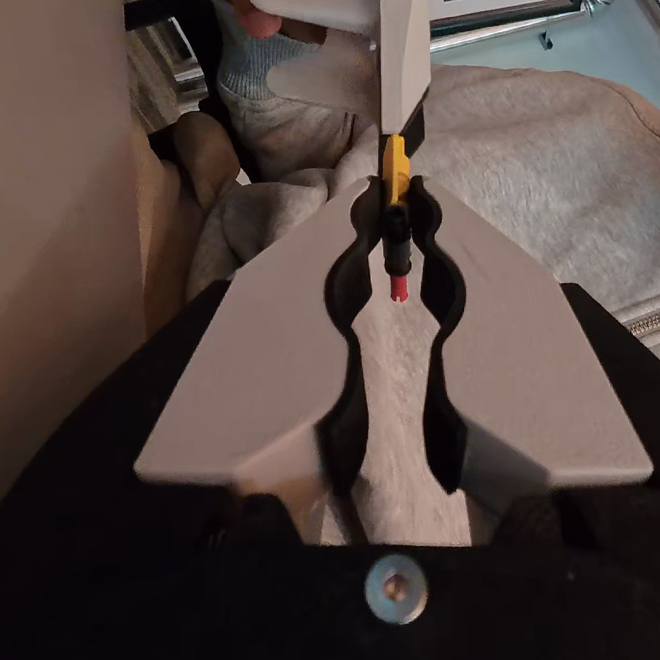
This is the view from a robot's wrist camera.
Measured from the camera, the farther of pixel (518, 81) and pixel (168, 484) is pixel (518, 81).
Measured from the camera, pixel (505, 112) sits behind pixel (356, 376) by 267 millimeters.
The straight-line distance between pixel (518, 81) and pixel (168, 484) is 397 millimeters.
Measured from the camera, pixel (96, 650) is 56 millimeters away.
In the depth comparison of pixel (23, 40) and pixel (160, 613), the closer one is pixel (160, 613).
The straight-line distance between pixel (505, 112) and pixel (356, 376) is 337 millimeters.
